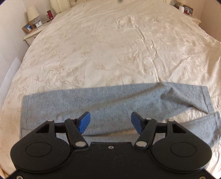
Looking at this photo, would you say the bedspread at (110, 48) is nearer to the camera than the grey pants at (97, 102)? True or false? False
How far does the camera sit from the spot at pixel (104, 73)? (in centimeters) 41.2 centimeters
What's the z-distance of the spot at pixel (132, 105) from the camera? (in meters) 0.331 meters
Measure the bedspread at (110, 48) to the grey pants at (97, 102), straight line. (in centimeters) 29.5 centimeters
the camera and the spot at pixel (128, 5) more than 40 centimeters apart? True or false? True
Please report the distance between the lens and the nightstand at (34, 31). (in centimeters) 102.5 centimeters
